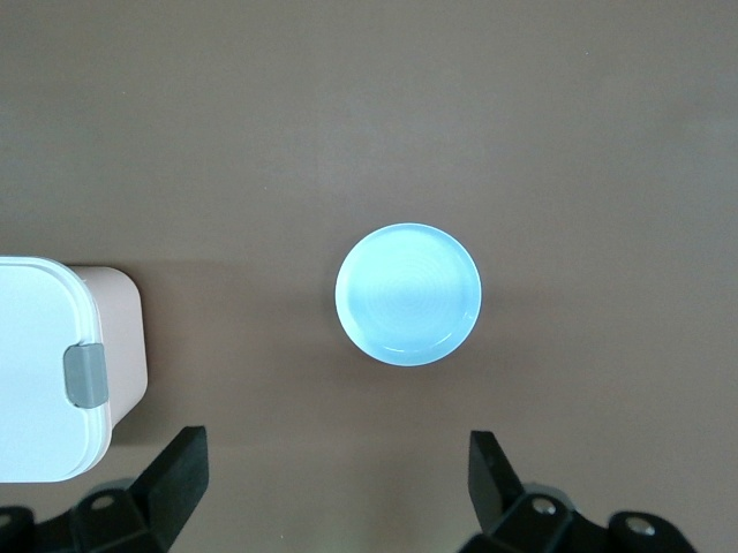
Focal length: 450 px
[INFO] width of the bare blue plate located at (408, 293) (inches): 7
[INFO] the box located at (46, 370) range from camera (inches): 17
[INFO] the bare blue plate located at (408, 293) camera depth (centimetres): 58
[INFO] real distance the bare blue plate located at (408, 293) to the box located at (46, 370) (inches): 16
